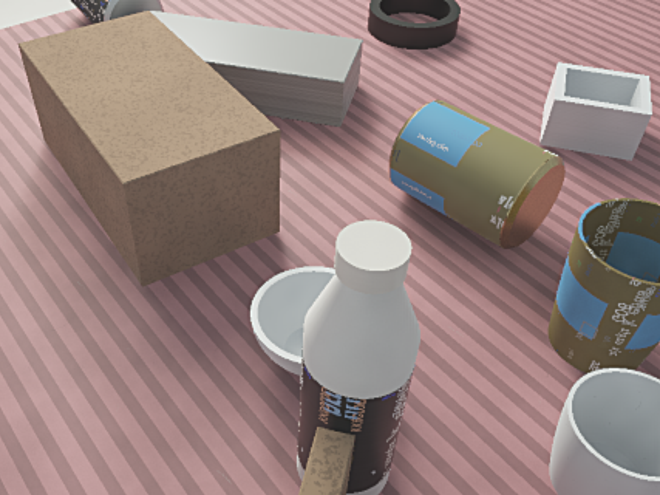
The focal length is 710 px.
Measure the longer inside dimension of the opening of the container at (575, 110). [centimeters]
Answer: 6.1
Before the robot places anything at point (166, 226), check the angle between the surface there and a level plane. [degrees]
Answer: 90
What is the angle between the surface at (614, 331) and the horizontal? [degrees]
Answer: 85
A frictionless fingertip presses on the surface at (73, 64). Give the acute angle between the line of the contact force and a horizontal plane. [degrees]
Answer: 90
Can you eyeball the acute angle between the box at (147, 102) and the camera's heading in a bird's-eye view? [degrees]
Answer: 38
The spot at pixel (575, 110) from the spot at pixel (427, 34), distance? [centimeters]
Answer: 20.4
